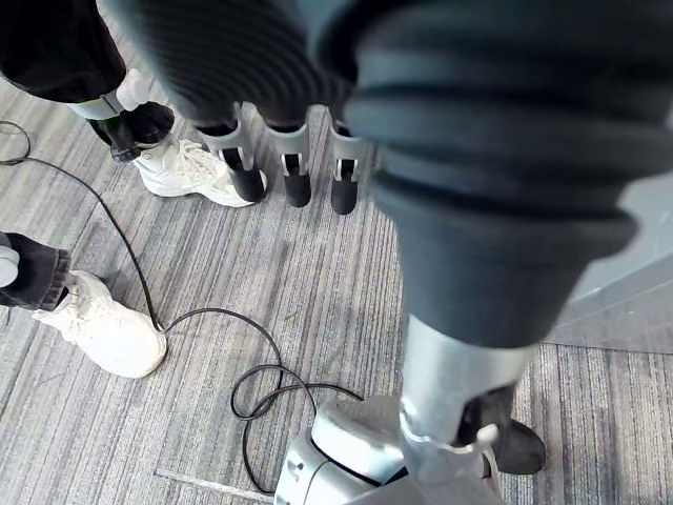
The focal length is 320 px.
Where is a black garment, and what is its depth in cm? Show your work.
Location: (38, 286)
Edges: (28, 308), (35, 242)
Span in the image = sqrt((35 - 28)^2 + (308 - 242)^2) = 66 px
Actual span: about 9.2 cm
Distance = focal length * actual span / span in the image = 320 * 9.2 / 66 = 44.6 cm
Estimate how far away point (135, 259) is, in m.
0.620
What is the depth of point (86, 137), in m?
0.762
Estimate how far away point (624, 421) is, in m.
0.419
